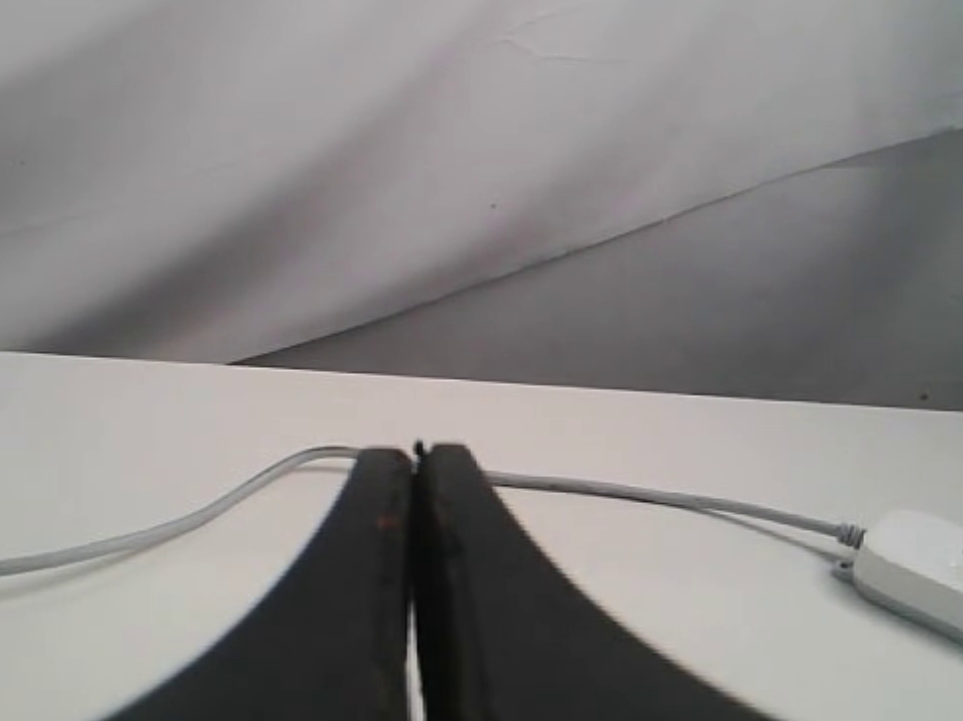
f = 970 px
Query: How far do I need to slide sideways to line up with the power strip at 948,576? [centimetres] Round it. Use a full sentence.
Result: The sideways correction needed to align the end effector with the power strip at 948,576 is 25 cm right.
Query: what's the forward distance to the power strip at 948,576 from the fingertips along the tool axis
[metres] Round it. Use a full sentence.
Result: The remaining forward travel before the fingers are even with the power strip at 948,576 is 0.29 m.
